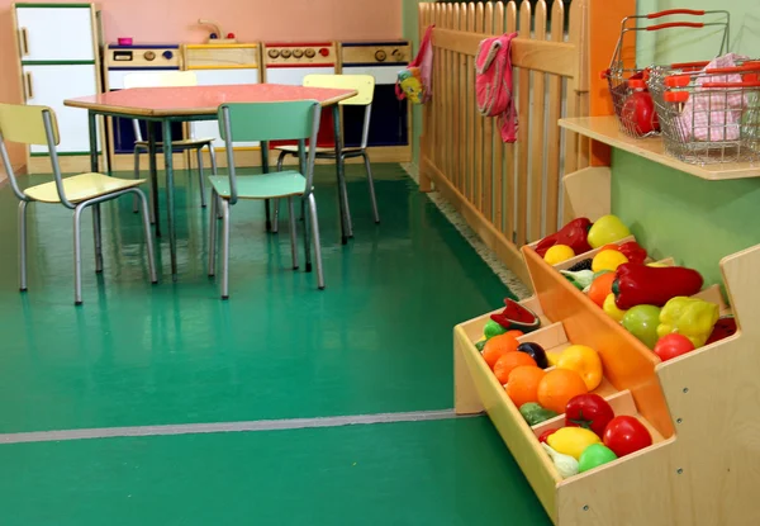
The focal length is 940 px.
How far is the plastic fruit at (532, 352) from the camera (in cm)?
244.5
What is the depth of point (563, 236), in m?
2.771
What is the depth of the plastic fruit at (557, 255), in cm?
270.1
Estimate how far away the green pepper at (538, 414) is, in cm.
222.9
